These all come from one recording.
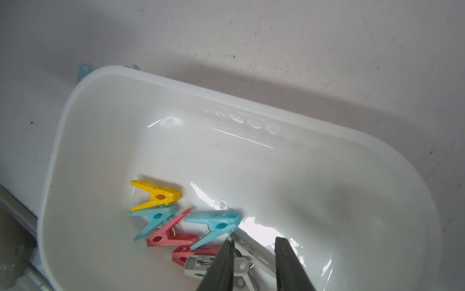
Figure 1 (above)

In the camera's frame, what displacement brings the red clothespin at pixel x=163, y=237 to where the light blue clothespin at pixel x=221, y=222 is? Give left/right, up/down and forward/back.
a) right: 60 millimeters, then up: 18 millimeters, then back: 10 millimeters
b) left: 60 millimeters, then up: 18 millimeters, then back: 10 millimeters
a) right: 60 millimeters, then up: 18 millimeters, then back: 10 millimeters
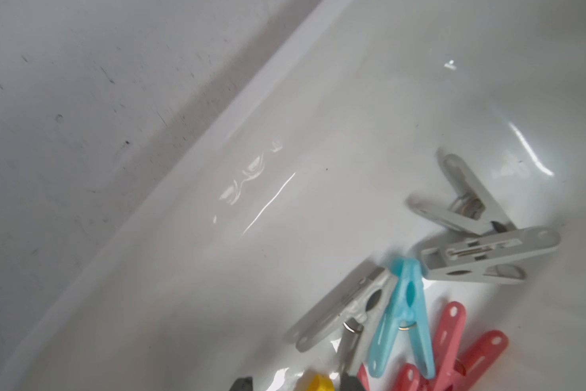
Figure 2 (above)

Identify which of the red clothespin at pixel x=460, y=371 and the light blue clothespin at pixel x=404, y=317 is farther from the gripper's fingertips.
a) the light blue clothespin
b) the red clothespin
b) the red clothespin
